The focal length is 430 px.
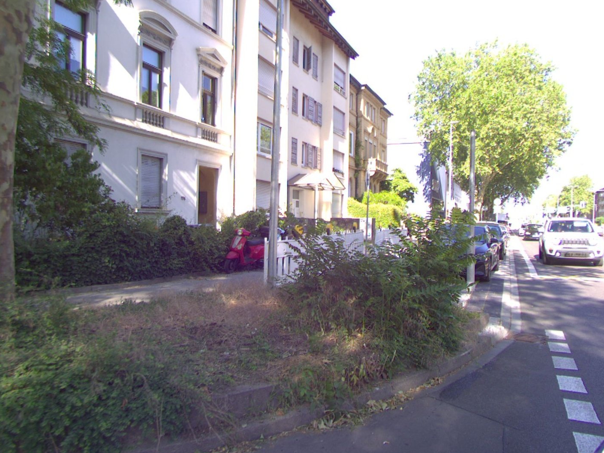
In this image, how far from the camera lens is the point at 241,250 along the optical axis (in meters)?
11.1

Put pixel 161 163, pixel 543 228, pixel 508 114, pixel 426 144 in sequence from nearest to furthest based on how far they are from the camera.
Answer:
pixel 161 163, pixel 543 228, pixel 508 114, pixel 426 144

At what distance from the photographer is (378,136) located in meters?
39.2

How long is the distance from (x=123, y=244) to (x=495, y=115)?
3944cm

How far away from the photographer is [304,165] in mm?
25496

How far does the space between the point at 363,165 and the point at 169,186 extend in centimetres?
2235

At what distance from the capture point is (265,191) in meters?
20.6

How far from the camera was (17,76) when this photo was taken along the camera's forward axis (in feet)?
11.0

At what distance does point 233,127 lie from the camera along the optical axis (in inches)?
752

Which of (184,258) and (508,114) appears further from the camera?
(508,114)

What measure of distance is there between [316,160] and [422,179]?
3758cm

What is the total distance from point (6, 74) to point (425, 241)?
4430 mm

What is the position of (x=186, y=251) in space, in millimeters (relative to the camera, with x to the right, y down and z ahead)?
(-2779, 585, 10113)

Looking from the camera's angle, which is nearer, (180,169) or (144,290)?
(144,290)

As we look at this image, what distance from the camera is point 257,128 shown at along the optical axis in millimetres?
19201

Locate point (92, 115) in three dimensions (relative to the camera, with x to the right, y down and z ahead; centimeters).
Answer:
(-626, -319, 1241)

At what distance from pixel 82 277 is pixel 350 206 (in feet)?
78.1

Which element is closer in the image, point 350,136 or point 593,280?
point 593,280

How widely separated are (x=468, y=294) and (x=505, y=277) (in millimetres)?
3412

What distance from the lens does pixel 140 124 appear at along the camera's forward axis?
14209mm

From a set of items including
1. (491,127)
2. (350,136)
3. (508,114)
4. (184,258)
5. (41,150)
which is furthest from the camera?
(491,127)

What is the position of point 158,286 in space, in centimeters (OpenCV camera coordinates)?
(-299, 120, 878)

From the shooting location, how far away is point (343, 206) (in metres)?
30.4
